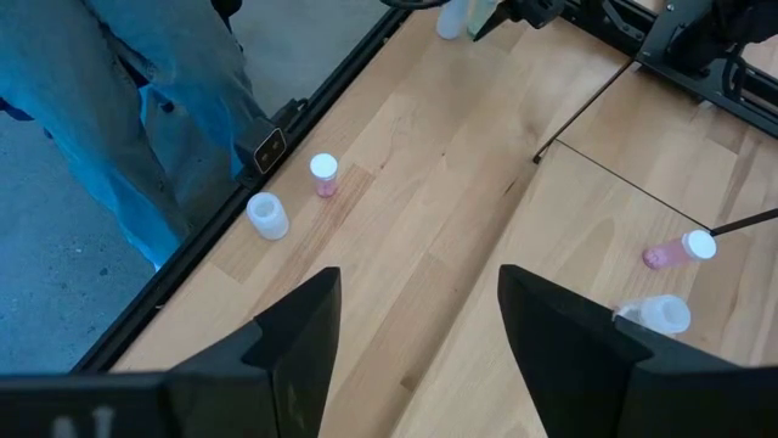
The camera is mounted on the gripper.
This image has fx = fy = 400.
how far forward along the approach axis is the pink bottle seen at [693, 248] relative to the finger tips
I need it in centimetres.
22.7 cm
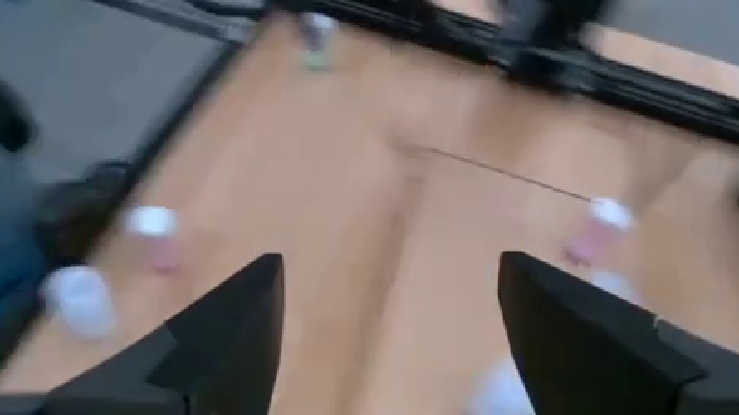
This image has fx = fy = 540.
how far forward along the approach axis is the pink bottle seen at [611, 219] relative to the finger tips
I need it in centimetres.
28.9 cm
